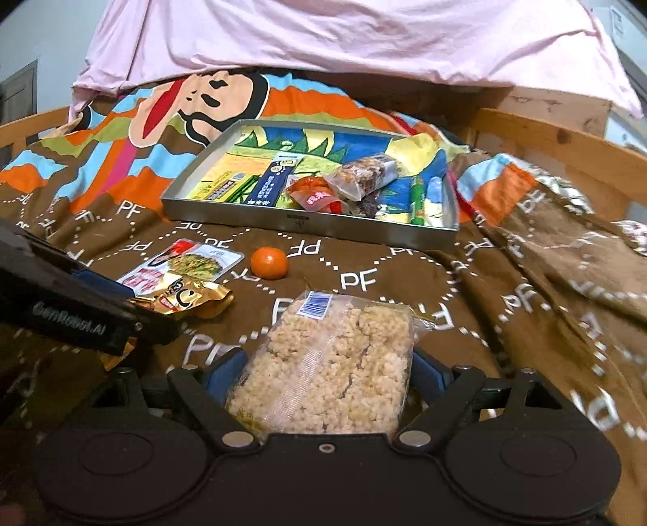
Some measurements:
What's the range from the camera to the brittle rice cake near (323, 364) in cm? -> 12.6
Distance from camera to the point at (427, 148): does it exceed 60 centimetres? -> No
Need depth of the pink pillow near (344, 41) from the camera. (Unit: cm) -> 50.4
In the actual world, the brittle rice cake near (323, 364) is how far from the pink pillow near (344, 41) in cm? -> 67.0
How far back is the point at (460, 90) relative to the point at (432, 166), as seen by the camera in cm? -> 19.7
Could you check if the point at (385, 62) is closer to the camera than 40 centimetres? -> No
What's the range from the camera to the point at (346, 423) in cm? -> 9.9
